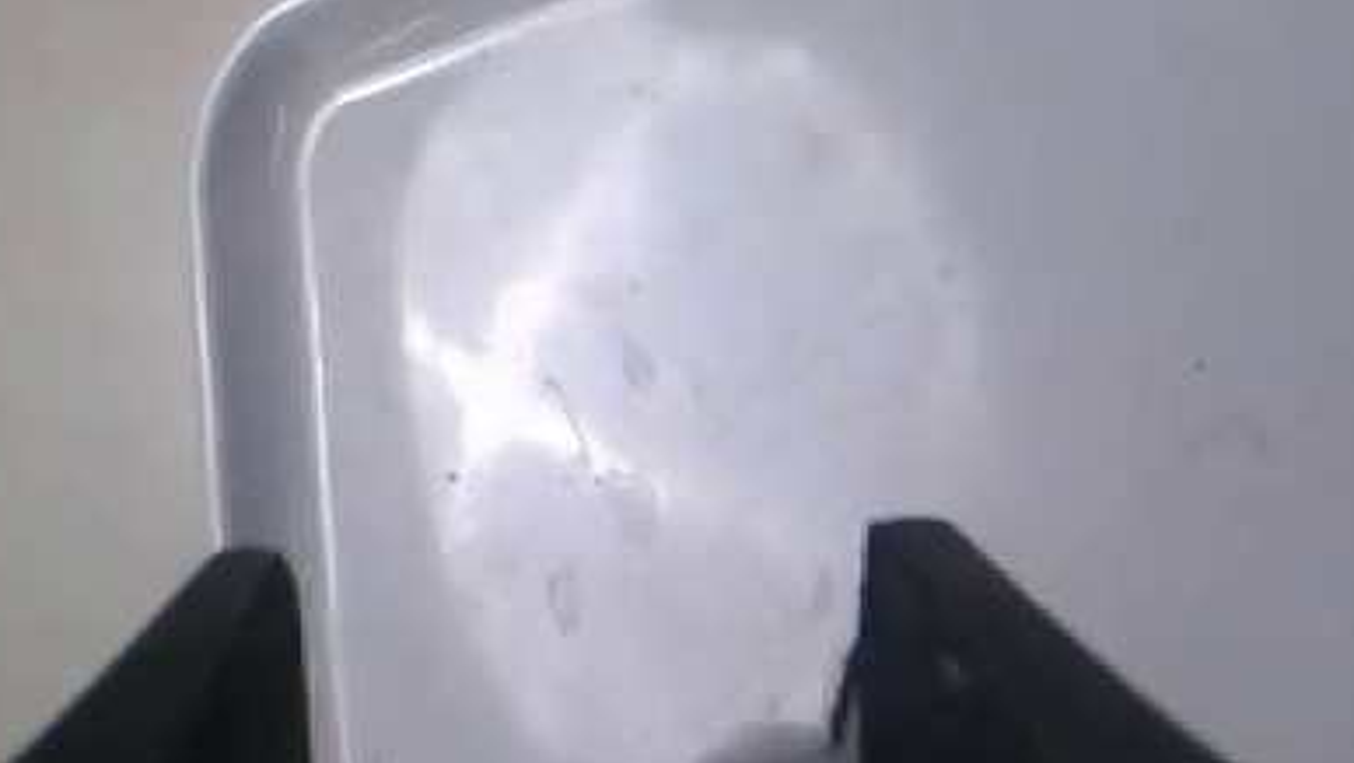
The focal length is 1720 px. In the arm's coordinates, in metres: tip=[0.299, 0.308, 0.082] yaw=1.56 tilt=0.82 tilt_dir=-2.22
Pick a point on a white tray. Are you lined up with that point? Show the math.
White tray: at (1100, 124)
Going straight down, the gripper lands at: (1124, 574)
Gap right in the image ≈ -0.003 m
Gap up in the image ≈ 0.051 m
Image right, in the arm's axes = (cos(yaw), sin(yaw)) = (cos(1.56), sin(1.56)) = (0.011, 1.000)
Image up, in the arm's axes = (-sin(yaw), cos(yaw)) = (-1.000, 0.011)
Move = gap right × image right + gap up × image up = -0.003 × (0.011, 1.000) + 0.051 × (-1.000, 0.011) = (-0.051, -0.002) m
New position = tip + move = (0.299, 0.308) + (-0.051, -0.002) = (0.248, 0.306) m
Distance to move = √((-0.051)² + (-0.002)²) = 0.051 m
Lined up (within 0.02 m)? 0.051 ≥ 0.02, so no
